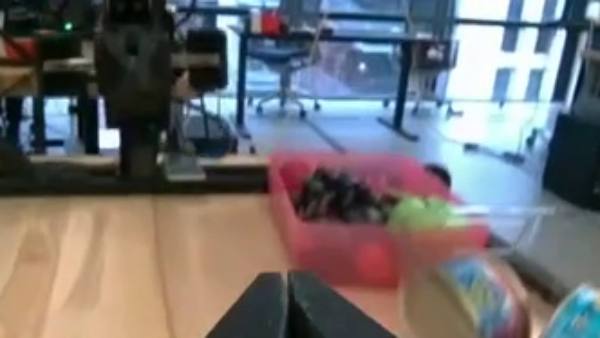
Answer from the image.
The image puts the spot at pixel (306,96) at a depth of 4.9 m.
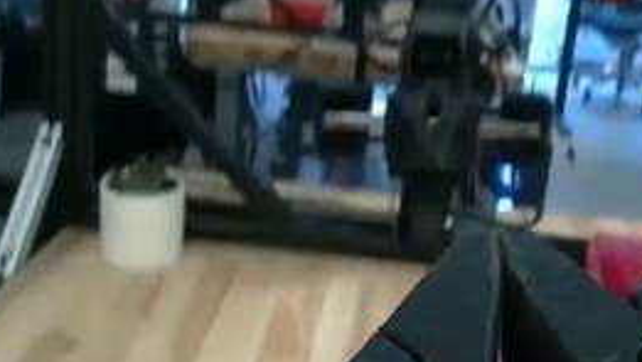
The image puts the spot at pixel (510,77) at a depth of 0.7 m.
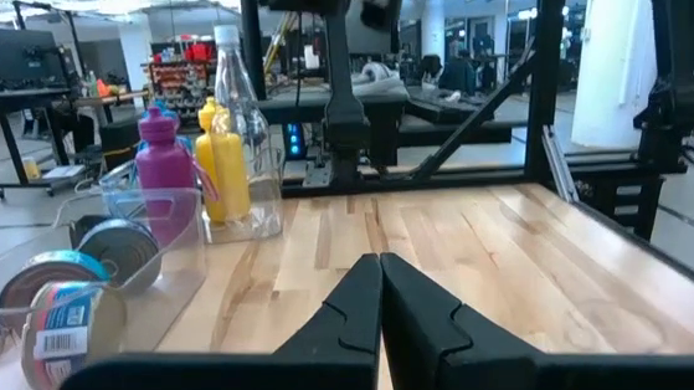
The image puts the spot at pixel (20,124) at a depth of 4.5 m.
